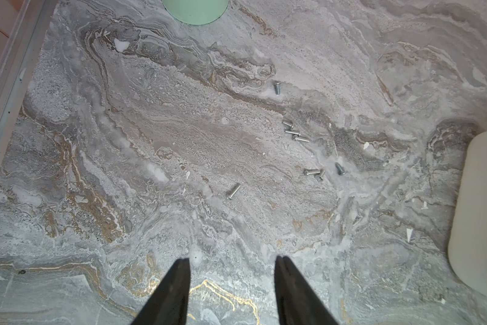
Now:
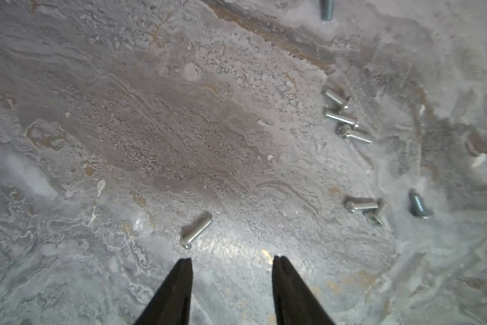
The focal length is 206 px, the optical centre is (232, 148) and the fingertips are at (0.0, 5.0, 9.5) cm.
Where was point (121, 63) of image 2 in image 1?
[195, 120]
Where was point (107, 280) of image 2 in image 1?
[191, 223]
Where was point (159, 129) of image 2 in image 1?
[213, 146]
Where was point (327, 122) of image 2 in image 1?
[287, 135]
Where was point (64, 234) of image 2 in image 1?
[170, 200]
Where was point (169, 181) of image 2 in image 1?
[218, 169]
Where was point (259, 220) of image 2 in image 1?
[263, 185]
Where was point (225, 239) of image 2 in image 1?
[248, 196]
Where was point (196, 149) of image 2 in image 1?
[229, 153]
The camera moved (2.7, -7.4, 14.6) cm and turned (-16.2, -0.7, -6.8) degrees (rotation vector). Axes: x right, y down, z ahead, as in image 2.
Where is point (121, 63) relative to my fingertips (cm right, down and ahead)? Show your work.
Match in image 1: (195, 120)
Lens distortion: small
Corrected for the turn = (195, 120) rotated by (16.2, 0.7, 6.8) degrees = (202, 52)
Parallax in x = 202 - 121 = 81 px
Pixels from centre = 202 - 232 = -30 px
Depth = (focal length * move right - pixels from centre * move ahead) / parallax = (206 * 2.7 - (-30) * 14.6) / 81 = (556.2 - (-438)) / 81 = 994.2 / 81 = 12.3 cm
Right of the camera ≈ -6.6 cm
Down from the camera ≈ -4.8 cm
From the fingertips = (right, down, depth) - fingertips = (-6.6, -4.8, 12.3) - (0.0, 5.0, 9.5) = (-6.6, -9.8, 2.8) cm
Between the fingers? no
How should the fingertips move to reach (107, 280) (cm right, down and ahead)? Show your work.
Match in image 1: (191, 223)
Lens distortion: small
Corrected for the turn = (191, 223) rotated by (16.2, 0.7, 6.8) degrees = (191, 157)
Parallax in y = 157 - 280 = -123 px
Pixels from centre = 157 - 148 = 9 px
Depth = (focal length * move down - pixels from centre * move ahead) / parallax = (206 * (-7.4) - 9 * 14.6) / (-123) = (-1524.4 - 131.4) / (-123) = -1655.8 / (-123) = 13.5 cm
Right of the camera ≈ -8.2 cm
Down from the camera ≈ 8.2 cm
From the fingertips = (right, down, depth) - fingertips = (-8.2, 8.2, 13.5) - (0.0, 5.0, 9.5) = (-8.2, 3.2, 4.0) cm
Between the fingers? no
